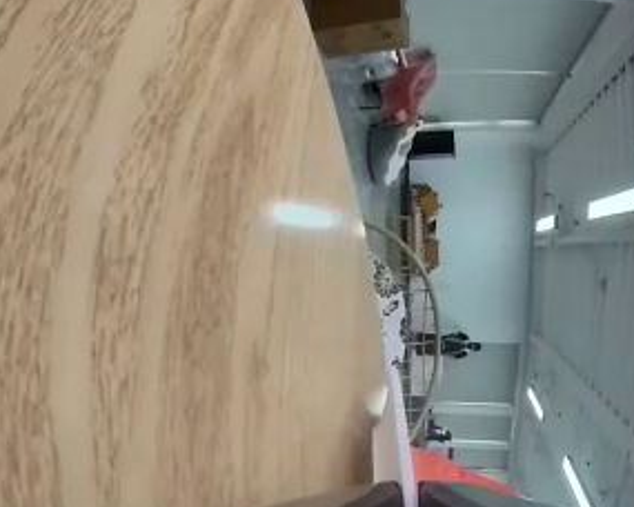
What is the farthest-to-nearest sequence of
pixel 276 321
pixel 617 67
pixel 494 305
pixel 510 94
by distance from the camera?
pixel 494 305 → pixel 510 94 → pixel 617 67 → pixel 276 321

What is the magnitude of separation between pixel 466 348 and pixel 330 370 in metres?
5.937

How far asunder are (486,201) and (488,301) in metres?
1.789

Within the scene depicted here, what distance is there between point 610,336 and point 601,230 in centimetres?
120.1

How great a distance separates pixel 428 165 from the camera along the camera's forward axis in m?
5.839

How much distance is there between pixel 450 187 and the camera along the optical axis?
5.676 metres

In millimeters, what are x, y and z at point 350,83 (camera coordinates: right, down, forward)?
(276, -1749, 3386)

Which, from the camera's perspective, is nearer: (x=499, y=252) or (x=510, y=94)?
(x=510, y=94)

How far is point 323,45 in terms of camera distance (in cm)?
256.0

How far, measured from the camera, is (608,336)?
251.3 centimetres

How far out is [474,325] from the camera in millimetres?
5379

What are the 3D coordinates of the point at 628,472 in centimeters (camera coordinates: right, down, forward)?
(266.3, 187.3, 170.4)

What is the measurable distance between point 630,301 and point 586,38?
2.779m

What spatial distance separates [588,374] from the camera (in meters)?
2.842

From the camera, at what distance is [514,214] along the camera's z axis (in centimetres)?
517.1

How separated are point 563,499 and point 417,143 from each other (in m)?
5.761

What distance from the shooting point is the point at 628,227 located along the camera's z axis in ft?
7.464

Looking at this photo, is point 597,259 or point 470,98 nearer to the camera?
point 597,259

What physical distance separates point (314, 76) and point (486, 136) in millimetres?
6326

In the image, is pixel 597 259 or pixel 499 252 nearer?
pixel 597 259

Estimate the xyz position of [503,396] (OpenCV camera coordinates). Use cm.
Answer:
(335.4, 259.4, 509.6)

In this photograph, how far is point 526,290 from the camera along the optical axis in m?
5.019

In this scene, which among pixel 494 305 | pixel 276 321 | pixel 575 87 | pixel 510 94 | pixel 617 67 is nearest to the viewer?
pixel 276 321
